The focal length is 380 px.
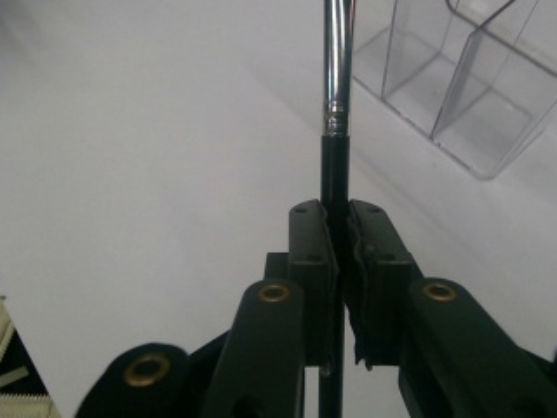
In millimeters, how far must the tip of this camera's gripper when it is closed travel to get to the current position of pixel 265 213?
118

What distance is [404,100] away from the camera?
0.734 ft

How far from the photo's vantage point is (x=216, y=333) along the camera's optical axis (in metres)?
0.20

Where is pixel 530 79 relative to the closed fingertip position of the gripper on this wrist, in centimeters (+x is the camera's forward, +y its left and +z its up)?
(3.2, -8.4, 6.0)

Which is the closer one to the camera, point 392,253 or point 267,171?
point 392,253

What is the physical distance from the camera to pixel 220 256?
0.22 m

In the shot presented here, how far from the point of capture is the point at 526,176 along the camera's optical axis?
21.0cm

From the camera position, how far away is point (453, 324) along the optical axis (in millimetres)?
59

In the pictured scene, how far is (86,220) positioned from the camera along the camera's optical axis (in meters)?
0.24

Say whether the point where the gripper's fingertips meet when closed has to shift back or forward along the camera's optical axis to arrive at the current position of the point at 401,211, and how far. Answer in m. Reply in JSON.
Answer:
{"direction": "forward", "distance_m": 0.103}

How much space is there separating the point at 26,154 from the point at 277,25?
0.656ft

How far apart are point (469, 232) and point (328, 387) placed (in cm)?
14.6

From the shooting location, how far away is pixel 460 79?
0.17m

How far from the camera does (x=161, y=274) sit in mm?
220

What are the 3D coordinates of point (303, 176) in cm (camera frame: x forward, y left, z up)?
(23.3, -1.6, 2.0)

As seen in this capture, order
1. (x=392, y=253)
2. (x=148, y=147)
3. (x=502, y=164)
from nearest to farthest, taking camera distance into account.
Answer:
(x=392, y=253)
(x=502, y=164)
(x=148, y=147)

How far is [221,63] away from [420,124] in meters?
0.15

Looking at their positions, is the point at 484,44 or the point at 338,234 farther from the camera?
the point at 484,44

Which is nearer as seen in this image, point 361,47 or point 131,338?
point 131,338

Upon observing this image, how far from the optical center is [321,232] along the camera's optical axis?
8.1cm

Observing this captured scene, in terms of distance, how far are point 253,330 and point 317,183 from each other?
0.578 feet

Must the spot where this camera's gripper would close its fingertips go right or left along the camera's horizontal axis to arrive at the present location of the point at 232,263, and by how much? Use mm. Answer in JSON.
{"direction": "left", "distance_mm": 42}

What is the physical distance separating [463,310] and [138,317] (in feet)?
0.62

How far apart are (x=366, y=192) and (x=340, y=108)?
0.482ft

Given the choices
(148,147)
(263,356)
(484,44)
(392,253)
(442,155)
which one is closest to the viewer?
(263,356)

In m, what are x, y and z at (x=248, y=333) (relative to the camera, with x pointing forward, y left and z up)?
(0.057, 0.005, -0.019)

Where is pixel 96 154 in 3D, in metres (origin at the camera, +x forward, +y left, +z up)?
(0.261, 0.122, 0.037)
